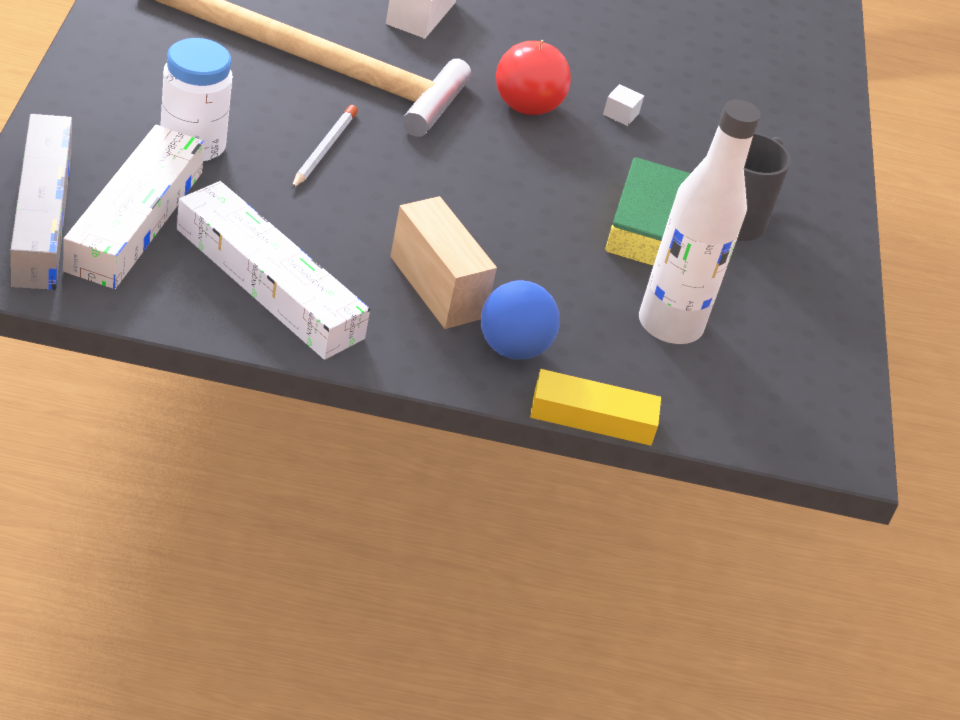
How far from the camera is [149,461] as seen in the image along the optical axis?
2.17 meters

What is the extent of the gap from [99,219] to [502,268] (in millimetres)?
357

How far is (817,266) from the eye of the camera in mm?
1655

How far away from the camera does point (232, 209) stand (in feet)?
4.96

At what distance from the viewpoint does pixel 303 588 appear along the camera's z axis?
6.774 ft

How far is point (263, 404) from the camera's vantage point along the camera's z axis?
7.446 feet

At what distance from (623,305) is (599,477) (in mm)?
743

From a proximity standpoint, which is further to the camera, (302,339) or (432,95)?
(432,95)

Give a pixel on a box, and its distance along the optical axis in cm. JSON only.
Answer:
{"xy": [41, 203], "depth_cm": 146.5}

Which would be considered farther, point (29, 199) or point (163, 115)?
point (163, 115)

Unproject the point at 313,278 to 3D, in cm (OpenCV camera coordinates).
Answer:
(-13.9, -6.8, 146.4)

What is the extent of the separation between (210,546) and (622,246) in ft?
2.42

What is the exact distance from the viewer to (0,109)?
2.61 metres

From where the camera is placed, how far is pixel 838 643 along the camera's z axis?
7.043 ft

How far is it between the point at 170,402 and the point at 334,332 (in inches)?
33.88

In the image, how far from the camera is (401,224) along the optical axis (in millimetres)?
1524

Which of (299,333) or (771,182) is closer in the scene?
(299,333)

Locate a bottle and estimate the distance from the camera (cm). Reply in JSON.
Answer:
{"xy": [701, 233], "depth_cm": 145.5}

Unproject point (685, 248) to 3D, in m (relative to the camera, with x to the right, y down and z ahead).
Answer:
(0.173, -0.094, 1.471)
